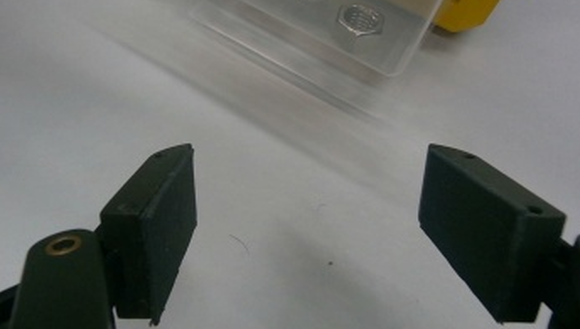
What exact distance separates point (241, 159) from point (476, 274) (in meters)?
0.103

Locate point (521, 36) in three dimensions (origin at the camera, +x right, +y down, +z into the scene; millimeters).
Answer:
(142, -79, 228)

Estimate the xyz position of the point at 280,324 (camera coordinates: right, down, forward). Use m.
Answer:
(-0.003, 0.055, 0.128)

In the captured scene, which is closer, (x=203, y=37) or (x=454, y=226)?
(x=454, y=226)

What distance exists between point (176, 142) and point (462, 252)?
12.0 cm

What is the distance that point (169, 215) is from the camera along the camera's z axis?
7.8 cm

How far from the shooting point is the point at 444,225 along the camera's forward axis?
3.57 inches

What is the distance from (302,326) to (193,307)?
0.038 metres

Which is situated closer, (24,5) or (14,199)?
(14,199)

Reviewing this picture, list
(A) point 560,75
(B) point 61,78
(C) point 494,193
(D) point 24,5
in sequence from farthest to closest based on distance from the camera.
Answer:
(A) point 560,75 > (D) point 24,5 > (B) point 61,78 > (C) point 494,193

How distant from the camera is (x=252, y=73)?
0.610ft

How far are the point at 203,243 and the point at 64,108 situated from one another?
0.092 metres

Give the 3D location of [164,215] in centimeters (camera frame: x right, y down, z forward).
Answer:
(-2.6, 1.0, 7.5)

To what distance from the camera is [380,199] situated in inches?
6.20

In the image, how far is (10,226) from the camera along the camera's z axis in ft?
0.435

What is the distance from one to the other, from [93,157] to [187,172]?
3.23 inches

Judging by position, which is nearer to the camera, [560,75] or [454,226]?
[454,226]

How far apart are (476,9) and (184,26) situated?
156 millimetres

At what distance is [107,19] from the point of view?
0.195 metres

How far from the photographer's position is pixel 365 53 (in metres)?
0.198

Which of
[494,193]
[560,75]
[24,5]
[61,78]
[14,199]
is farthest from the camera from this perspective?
[560,75]

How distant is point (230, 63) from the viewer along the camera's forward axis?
0.188m

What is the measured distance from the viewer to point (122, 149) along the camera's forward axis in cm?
15.5
